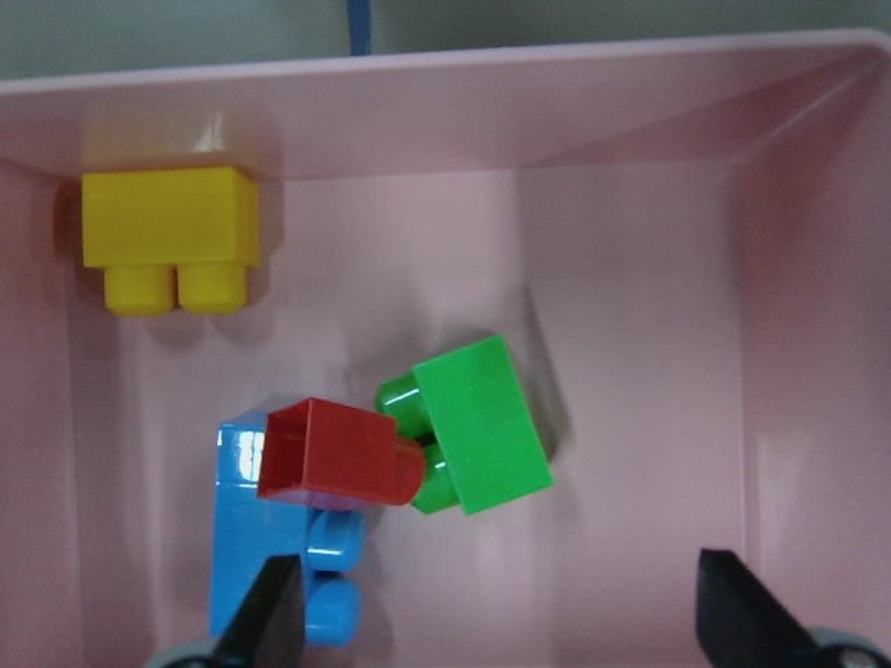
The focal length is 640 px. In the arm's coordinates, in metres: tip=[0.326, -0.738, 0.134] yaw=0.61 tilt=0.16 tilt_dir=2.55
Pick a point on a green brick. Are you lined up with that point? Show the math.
Green brick: pixel (462, 395)
Spot straight below the gripper: (494, 496)
Offset right in the image ≈ -0.011 m
Offset up in the image ≈ 0.040 m
Image right, in the arm's axes = (cos(yaw), sin(yaw)) = (cos(0.61), sin(0.61)) = (0.820, 0.573)
Image up, in the arm's axes = (-sin(yaw), cos(yaw)) = (-0.573, 0.820)
Move = offset right × image right + offset up × image up = -0.011 × (0.820, 0.573) + 0.040 × (-0.573, 0.820) = (-0.032, 0.026) m
New position = tip + move = (0.326, -0.738) + (-0.032, 0.026) = (0.294, -0.712) m
Length of the move = √((-0.032)² + 0.026²) = 0.041 m
Lined up (within 0.02 m)? 0.041 ≥ 0.02, so no
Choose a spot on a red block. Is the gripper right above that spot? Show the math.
Red block: pixel (332, 455)
Spot straight below the gripper: (494, 496)
Offset right in the image ≈ -0.053 m
Offset up in the image ≈ 0.022 m
Image right, in the arm's axes = (cos(yaw), sin(yaw)) = (cos(0.61), sin(0.61)) = (0.820, 0.573)
Image up, in the arm's axes = (-sin(yaw), cos(yaw)) = (-0.573, 0.820)
Move = offset right × image right + offset up × image up = -0.053 × (0.820, 0.573) + 0.022 × (-0.573, 0.820) = (-0.056, -0.012) m
New position = tip + move = (0.326, -0.738) + (-0.056, -0.012) = (0.270, -0.750) m
Length of the move = √((-0.056)² + (-0.012)²) = 0.057 m
Lined up (within 0.02 m)? 0.057 ≥ 0.02, so no
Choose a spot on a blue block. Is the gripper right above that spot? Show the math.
Blue block: pixel (255, 529)
Spot straight below the gripper: (494, 496)
Offset right in the image ≈ -0.095 m
Offset up in the image ≈ -0.013 m
Image right, in the arm's axes = (cos(yaw), sin(yaw)) = (cos(0.61), sin(0.61)) = (0.820, 0.573)
Image up, in the arm's axes = (-sin(yaw), cos(yaw)) = (-0.573, 0.820)
Move = offset right × image right + offset up × image up = -0.095 × (0.820, 0.573) + (-0.013) × (-0.573, 0.820) = (-0.070, -0.065) m
New position = tip + move = (0.326, -0.738) + (-0.070, -0.065) = (0.256, -0.803) m
Length of the move = √((-0.070)² + (-0.065)²) = 0.096 m
Lined up (within 0.02 m)? 0.096 ≥ 0.02, so no
